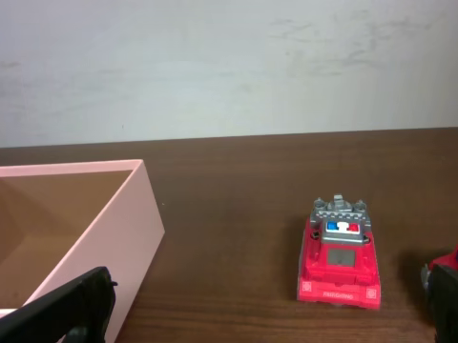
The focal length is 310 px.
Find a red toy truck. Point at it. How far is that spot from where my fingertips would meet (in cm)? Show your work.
Where the fingertips would meet: pixel (261, 283), depth ≈ 9.5 cm
Red toy truck: pixel (338, 280), depth ≈ 25.3 cm
Forward = object depth − fingertip depth = 25.3 − 9.5 = 15.8 cm
Right of the fingertips ≈ 6.2 cm
Down from the fingertips ≈ 5.6 cm
Straight-line distance = √(forward² + right² + down²) = √(15.8² + 6.2² + 5.6²) = 17.9 cm
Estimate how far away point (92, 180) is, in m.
0.352
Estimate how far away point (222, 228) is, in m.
0.382
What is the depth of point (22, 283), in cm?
32.7
